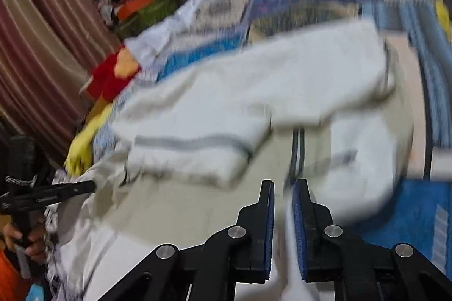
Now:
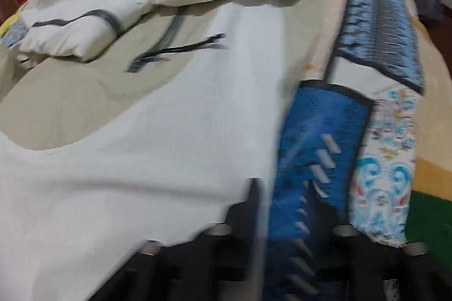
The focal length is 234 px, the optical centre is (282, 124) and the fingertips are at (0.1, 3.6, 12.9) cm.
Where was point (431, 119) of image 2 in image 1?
out of view
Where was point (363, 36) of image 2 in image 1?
[444, 121]
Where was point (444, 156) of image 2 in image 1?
out of view
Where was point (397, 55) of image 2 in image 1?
out of view
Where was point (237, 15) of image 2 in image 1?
[352, 132]
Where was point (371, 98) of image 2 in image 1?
out of view
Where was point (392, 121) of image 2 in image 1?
out of view
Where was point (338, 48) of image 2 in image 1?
[430, 139]
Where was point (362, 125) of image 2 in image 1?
out of view
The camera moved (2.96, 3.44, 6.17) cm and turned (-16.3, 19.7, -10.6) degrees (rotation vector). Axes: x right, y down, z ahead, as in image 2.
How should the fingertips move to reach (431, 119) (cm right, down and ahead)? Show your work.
Same point in image 1: out of view, so can't triangulate
Depth by eye ≈ 17.8 cm
Right of the camera ≈ 13.4 cm
Down from the camera ≈ -0.4 cm
Offset = (right, down, depth) - fingertips = (13.4, -0.4, 17.8) - (0.1, 3.6, 12.9) = (13.3, -4.0, 4.9) cm
If I closed now, would that point be between the fingertips? no
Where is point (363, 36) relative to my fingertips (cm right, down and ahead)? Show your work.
Same point in image 1: (444, 121)
Lens distortion: too large to triangulate
Depth by eye ≈ 19.0 cm
Right of the camera ≈ 7.3 cm
Down from the camera ≈ -7.9 cm
Offset = (right, down, depth) - fingertips = (7.3, -7.9, 19.0) - (0.1, 3.6, 12.9) = (7.2, -11.5, 6.1) cm
If I closed now, would that point be between the fingertips? no
